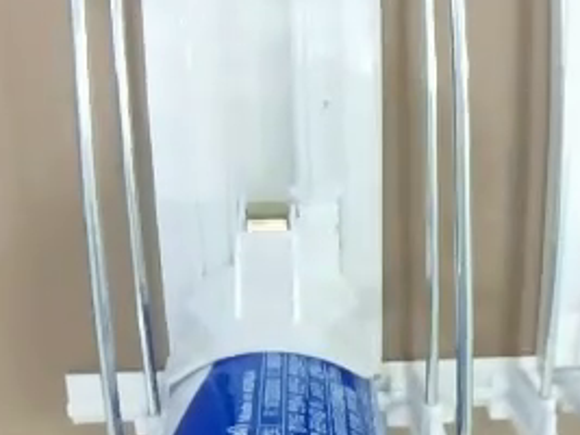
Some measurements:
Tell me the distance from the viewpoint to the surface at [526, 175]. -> approximately 22.7 centimetres
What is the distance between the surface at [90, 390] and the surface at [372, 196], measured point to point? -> approximately 10.8 centimetres
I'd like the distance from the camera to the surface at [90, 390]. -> approximately 24.1 centimetres
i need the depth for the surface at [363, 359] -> approximately 23.1 centimetres
